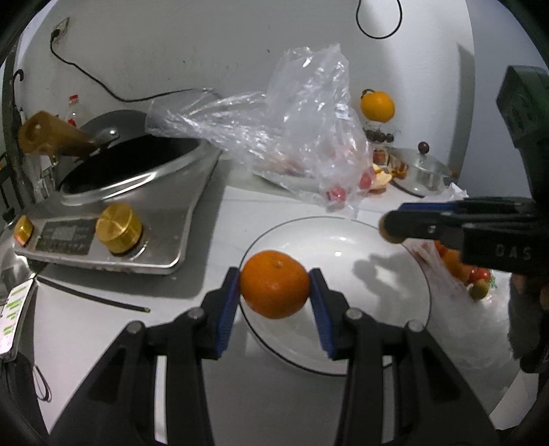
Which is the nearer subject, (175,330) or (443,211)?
(175,330)

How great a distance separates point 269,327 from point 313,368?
0.051 metres

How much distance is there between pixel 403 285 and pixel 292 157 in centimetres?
23.6

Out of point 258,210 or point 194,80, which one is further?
point 194,80

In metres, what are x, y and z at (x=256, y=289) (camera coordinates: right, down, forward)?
(-0.008, 0.033, 0.099)

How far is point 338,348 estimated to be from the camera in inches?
2.47

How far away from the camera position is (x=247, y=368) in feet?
0.424

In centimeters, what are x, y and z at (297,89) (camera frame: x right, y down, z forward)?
(3.2, -17.3, 23.6)

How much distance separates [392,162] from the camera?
38.4 centimetres

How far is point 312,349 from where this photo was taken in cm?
13.5

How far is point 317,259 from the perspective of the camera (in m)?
0.219

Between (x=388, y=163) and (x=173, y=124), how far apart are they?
1.451 feet

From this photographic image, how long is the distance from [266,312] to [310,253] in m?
0.134

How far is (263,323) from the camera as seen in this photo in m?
0.143

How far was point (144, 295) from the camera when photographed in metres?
0.178

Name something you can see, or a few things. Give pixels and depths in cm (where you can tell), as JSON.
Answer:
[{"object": "induction cooker", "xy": [113, 223], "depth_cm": 12.6}, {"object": "white plate", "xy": [377, 309], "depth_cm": 16.3}, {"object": "phone", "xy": [14, 309]}, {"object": "orange tangerine", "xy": [275, 283], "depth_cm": 9.8}]

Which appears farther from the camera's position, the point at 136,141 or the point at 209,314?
the point at 136,141

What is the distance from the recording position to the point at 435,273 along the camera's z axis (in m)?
0.168
